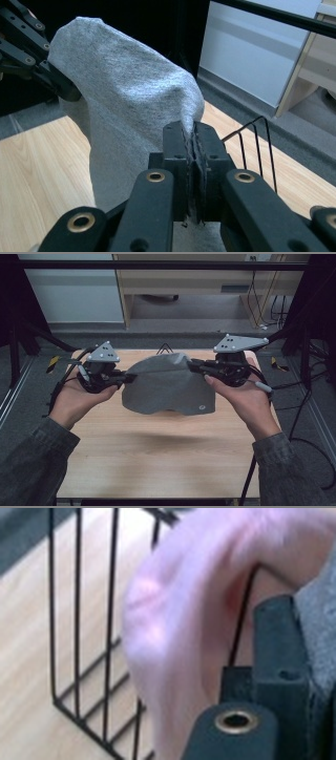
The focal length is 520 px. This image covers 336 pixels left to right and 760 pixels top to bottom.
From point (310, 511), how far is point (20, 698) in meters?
0.301

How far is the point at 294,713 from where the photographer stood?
0.080 meters

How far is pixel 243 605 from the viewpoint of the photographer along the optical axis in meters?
0.238

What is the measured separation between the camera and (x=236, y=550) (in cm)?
21.8

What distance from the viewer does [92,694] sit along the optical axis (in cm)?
43.2

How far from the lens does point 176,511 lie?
52.8 cm

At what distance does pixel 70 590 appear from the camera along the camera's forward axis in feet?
1.643

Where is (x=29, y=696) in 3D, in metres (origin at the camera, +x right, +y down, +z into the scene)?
(-0.108, 0.050, 0.445)

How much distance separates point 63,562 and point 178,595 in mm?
312

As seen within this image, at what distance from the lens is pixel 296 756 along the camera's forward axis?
81 millimetres

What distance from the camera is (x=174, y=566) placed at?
0.248 meters

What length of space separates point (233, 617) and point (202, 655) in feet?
0.075

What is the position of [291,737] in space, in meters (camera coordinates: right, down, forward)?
(0.019, 0.016, 0.081)

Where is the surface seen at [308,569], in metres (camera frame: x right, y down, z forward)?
(0.066, -0.031, 0.238)

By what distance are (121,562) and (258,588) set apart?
28.5 centimetres

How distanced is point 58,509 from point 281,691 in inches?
58.18

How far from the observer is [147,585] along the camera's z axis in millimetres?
258
